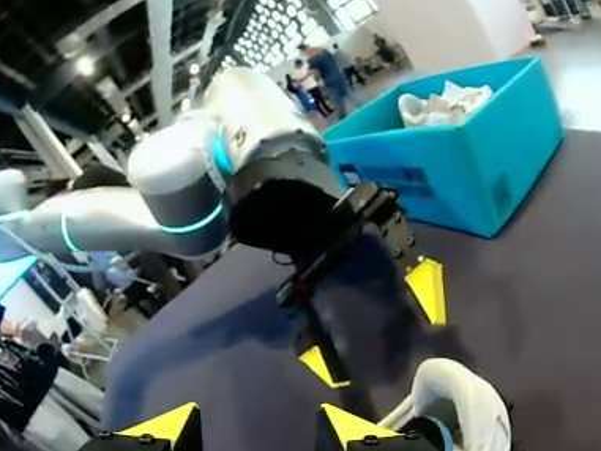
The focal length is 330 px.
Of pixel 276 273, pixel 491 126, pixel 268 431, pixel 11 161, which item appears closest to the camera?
pixel 268 431

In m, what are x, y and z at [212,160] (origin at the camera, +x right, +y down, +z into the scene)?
(-0.091, -0.071, 0.338)

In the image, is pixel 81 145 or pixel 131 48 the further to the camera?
pixel 81 145

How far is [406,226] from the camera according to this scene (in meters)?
0.215

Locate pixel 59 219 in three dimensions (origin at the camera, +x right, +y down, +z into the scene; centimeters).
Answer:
(-35.2, -2.4, 39.9)

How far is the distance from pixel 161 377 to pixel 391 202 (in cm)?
48.4

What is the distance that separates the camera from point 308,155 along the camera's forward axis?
0.285m

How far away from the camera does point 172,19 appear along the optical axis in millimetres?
5327

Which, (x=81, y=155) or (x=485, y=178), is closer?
(x=485, y=178)

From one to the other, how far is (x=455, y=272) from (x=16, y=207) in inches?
26.09

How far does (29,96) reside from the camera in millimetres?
4229

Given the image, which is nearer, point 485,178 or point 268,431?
point 268,431

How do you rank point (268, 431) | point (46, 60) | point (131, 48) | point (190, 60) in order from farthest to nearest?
point (190, 60) → point (131, 48) → point (46, 60) → point (268, 431)

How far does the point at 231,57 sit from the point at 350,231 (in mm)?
7953

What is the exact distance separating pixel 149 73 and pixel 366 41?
4563 mm

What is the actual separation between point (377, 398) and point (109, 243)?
0.391 meters

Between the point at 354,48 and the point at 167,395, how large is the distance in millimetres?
6726

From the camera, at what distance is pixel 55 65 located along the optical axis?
163.34 inches

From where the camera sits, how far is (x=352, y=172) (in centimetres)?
54.3

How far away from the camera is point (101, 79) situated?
217.63 inches

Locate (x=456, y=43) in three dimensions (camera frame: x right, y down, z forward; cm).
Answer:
(259.1, -307.3, 443.2)

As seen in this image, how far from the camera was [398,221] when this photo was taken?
21.9cm

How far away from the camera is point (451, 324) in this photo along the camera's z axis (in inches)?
11.35
